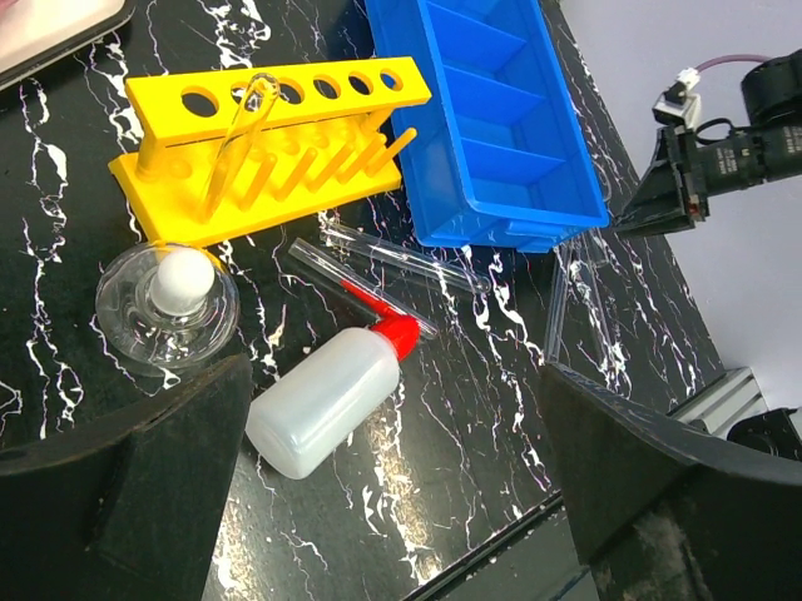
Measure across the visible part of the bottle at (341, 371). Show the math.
Actual size ~ 14.8 cm
Opposite edges: (270, 464), (391, 307)
Apparent size = sqrt((391 - 270)**2 + (464 - 307)**2) = 198 px
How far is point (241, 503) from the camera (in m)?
0.316
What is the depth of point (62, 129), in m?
0.329
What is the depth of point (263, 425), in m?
0.297
